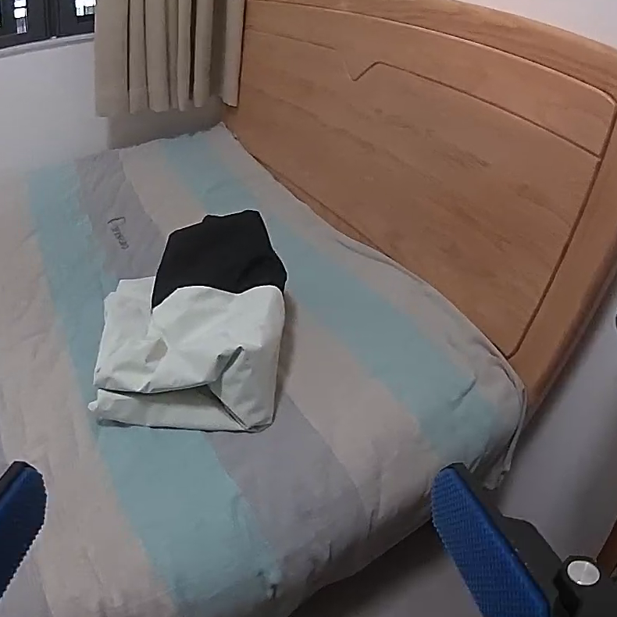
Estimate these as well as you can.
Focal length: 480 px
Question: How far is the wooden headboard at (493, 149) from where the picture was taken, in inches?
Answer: About 27.9 inches.

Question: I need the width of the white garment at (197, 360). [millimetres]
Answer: About 277 millimetres.

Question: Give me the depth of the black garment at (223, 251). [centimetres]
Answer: About 79.4 centimetres.

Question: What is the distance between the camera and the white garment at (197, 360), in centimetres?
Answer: About 66.3 centimetres.

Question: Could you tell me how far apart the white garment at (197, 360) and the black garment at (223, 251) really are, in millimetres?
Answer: About 222 millimetres.

